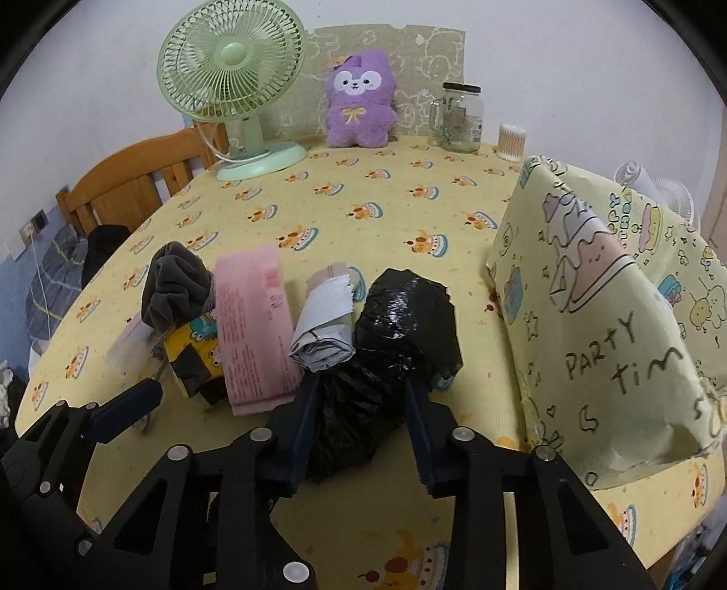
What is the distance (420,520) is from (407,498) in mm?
13

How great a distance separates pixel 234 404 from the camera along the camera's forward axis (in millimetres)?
114

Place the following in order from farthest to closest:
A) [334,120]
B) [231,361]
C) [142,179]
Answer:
[142,179]
[334,120]
[231,361]

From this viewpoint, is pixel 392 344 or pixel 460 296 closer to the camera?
pixel 392 344

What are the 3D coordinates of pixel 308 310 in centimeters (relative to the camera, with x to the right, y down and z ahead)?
(-2.5, -0.1, 13.3)

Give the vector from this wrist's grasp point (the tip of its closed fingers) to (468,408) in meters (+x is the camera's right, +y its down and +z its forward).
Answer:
(0.054, 0.014, 0.002)

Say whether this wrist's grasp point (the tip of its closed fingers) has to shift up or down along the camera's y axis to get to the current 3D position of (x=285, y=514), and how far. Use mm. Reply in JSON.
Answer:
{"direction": "down", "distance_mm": 55}

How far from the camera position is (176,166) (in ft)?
1.861

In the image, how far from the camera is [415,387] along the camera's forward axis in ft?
0.353

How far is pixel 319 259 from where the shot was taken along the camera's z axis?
8.76 inches

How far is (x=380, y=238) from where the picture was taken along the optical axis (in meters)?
0.239

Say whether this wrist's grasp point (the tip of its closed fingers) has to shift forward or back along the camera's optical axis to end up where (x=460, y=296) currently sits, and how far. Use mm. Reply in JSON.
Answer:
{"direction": "forward", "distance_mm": 57}

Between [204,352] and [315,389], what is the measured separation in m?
0.073

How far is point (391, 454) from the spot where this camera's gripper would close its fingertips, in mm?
35

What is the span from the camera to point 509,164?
0.416 meters

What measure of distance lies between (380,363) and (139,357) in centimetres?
16.2

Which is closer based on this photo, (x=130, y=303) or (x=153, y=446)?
(x=153, y=446)

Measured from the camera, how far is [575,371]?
77 mm

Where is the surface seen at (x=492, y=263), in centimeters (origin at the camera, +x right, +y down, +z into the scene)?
(9.0, -3.2, 17.5)

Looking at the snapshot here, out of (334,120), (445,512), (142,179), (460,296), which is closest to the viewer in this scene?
(445,512)

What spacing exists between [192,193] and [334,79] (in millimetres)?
343

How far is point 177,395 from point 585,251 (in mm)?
216

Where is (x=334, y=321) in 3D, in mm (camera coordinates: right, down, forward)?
(-12, 4, 124)

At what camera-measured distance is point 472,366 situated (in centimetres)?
14.8

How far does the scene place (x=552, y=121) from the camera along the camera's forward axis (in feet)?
1.400

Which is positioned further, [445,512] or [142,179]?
[142,179]
